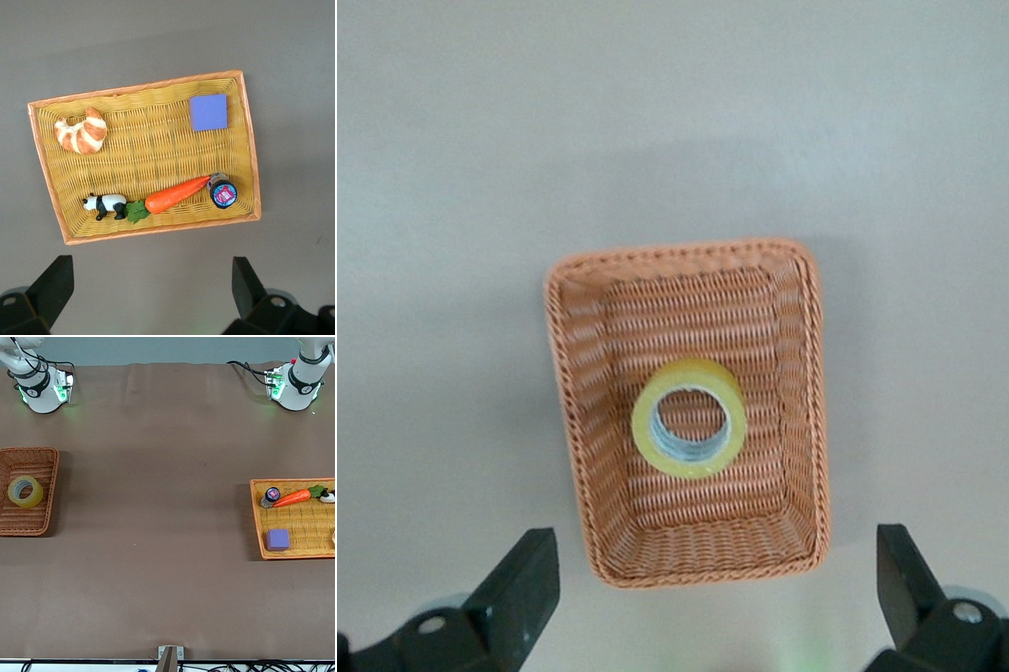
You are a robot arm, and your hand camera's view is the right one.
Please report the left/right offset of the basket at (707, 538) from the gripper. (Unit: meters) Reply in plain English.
Relative to the jaws, the side-to-side position of the basket at (707, 538) is 0.035 metres to the left.
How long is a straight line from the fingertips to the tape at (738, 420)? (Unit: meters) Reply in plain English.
Straight-line range from the fingertips to the tape at (738, 420): 0.364 metres.
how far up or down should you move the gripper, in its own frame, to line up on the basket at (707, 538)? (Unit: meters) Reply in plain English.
The TCP, moving up or down in the tool frame to center on the basket at (707, 538), needs to go 0.202 metres down.
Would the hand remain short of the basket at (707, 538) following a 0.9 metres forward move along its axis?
no
